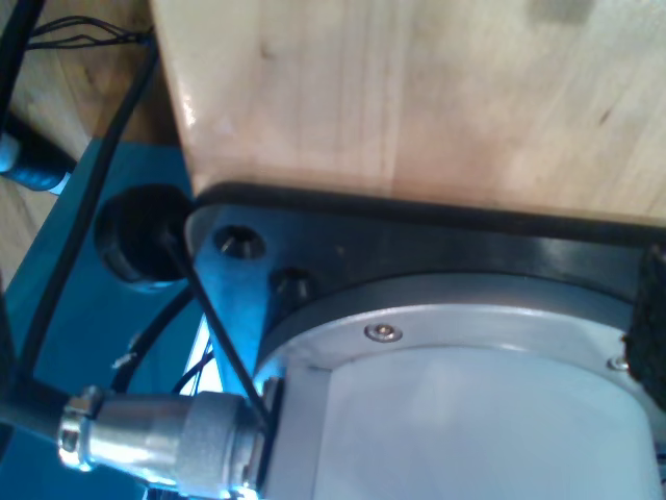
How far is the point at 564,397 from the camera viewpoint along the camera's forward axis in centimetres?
13.3

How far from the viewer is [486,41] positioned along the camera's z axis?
101 millimetres

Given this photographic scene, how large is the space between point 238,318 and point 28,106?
1.184m

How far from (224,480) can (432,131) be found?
92 millimetres

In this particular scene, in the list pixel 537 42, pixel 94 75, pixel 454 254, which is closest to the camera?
pixel 537 42

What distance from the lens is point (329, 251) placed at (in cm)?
13.6

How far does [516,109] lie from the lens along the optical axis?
0.109 metres

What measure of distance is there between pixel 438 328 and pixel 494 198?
0.032 metres

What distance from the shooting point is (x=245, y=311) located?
0.522ft

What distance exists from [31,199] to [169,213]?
4.423 ft

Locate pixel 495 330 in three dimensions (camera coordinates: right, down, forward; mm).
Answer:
(36, 17, 137)

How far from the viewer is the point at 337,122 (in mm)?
116

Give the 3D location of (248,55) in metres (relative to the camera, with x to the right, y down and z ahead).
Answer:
(-0.014, -0.034, 0.109)

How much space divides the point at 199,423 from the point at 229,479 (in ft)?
0.050

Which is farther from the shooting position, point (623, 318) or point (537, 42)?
point (623, 318)

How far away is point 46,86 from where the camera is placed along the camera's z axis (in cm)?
113.9

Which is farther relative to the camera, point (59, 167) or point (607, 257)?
point (59, 167)

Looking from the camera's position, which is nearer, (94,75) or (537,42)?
(537,42)

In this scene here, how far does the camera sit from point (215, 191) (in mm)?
133

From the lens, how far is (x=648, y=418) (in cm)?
15.7

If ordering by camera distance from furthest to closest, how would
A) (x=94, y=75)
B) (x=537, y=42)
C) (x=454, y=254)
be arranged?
(x=94, y=75)
(x=454, y=254)
(x=537, y=42)

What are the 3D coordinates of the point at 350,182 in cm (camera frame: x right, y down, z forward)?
(0.4, -1.4, 12.7)

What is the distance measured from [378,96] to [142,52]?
1037mm
